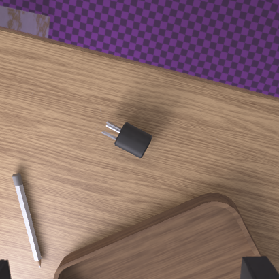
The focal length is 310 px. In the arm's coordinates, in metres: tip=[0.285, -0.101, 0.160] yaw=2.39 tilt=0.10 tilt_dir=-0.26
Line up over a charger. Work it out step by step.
Charger: pixel (130, 138)
Spot straight below the gripper: (160, 126)
Offset right in the picture ≈ -0.031 m
Offset up in the picture ≈ -0.007 m
Picture right, in the arm's axes = (cos(yaw), sin(yaw)) = (cos(2.39), sin(2.39)) = (-0.731, 0.683)
Picture up, in the arm's axes = (-sin(yaw), cos(yaw)) = (-0.683, -0.731)
Move = offset right × picture right + offset up × picture up = -0.031 × (-0.731, 0.683) + (-0.007) × (-0.683, -0.731) = (0.027, -0.016) m
New position = tip + move = (0.285, -0.101) + (0.027, -0.016) = (0.312, -0.117) m
Distance to move = √(0.027² + (-0.016)²) = 0.031 m
Lined up before moving (within 0.02 m)? 0.031 ≥ 0.02, so no
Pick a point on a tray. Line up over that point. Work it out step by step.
Tray: pixel (164, 268)
Spot straight below the gripper: (160, 126)
Offset right in the picture ≈ 0.007 m
Offset up in the picture ≈ -0.199 m
Picture right, in the arm's axes = (cos(yaw), sin(yaw)) = (cos(2.39), sin(2.39)) = (-0.731, 0.683)
Picture up, in the arm's axes = (-sin(yaw), cos(yaw)) = (-0.683, -0.731)
Move = offset right × picture right + offset up × picture up = 0.007 × (-0.731, 0.683) + (-0.199) × (-0.683, -0.731) = (0.131, 0.150) m
New position = tip + move = (0.285, -0.101) + (0.131, 0.150) = (0.416, 0.049) m
Distance to move = √(0.131² + 0.150²) = 0.199 m
Lined up before moving (within 0.02 m)? 0.199 ≥ 0.02, so no
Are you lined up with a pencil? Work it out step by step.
Pencil: pixel (27, 217)
Spot straight below the gripper: (160, 126)
Offset right in the picture ≈ -0.173 m
Offset up in the picture ≈ -0.123 m
Picture right, in the arm's axes = (cos(yaw), sin(yaw)) = (cos(2.39), sin(2.39)) = (-0.731, 0.683)
Picture up, in the arm's axes = (-sin(yaw), cos(yaw)) = (-0.683, -0.731)
Move = offset right × picture right + offset up × picture up = -0.173 × (-0.731, 0.683) + (-0.123) × (-0.683, -0.731) = (0.210, -0.028) m
New position = tip + move = (0.285, -0.101) + (0.210, -0.028) = (0.495, -0.129) m
Distance to move = √(0.210² + (-0.028)²) = 0.212 m
Lined up (within 0.02 m)? 0.212 ≥ 0.02, so no
